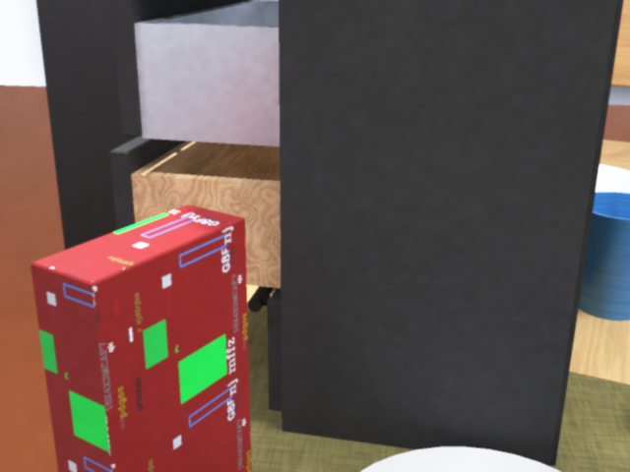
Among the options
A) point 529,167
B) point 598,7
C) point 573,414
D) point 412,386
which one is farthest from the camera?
point 573,414

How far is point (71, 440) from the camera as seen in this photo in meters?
0.328

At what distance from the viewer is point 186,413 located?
35.3 cm

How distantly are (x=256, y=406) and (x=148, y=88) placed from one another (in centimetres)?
22.5

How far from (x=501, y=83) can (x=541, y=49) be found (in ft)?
0.082

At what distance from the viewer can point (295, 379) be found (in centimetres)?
47.4

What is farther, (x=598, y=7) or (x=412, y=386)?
(x=412, y=386)

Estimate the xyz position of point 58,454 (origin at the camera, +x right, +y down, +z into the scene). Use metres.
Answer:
(-0.115, 0.098, 0.338)

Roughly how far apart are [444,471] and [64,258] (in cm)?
25.3

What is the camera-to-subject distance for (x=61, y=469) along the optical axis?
34.0cm

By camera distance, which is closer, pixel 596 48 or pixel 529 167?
pixel 596 48

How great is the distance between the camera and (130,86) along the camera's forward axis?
1.446 ft

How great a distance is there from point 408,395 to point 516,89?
19.4 centimetres

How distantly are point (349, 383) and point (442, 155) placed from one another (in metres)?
0.156

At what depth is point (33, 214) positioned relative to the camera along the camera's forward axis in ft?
9.152

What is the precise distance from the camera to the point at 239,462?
40.0 centimetres

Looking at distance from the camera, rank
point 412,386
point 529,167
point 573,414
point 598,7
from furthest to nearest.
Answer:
1. point 573,414
2. point 412,386
3. point 529,167
4. point 598,7

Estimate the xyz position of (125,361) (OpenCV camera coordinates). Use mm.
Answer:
(-78, 52, 311)

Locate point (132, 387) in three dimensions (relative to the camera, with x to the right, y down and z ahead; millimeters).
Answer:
(-77, 64, 318)

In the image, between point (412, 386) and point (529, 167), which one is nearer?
point (529, 167)

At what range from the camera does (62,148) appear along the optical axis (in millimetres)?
1798

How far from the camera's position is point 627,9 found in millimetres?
1864

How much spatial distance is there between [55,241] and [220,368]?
7.615 ft
